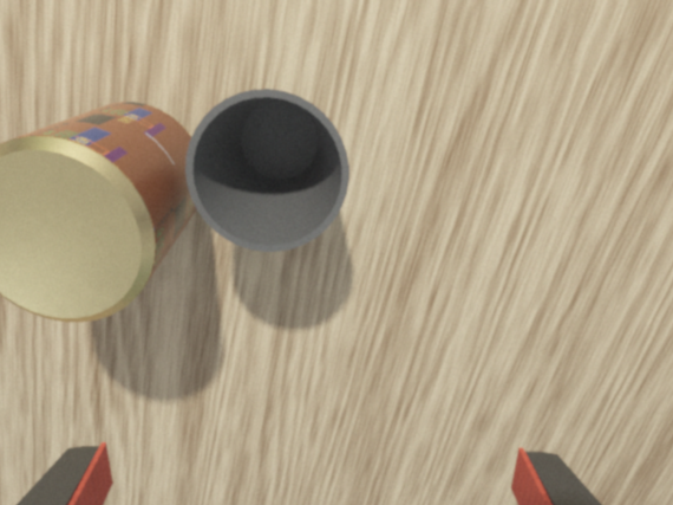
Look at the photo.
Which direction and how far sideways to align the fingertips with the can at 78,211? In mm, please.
85 mm to the left

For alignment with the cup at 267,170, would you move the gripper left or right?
left

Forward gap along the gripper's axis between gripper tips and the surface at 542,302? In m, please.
0.225 m

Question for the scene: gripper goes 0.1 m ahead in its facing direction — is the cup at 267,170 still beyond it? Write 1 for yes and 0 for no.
1

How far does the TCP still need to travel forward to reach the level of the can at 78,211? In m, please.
0.115 m

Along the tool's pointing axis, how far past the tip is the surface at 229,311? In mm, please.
226 mm

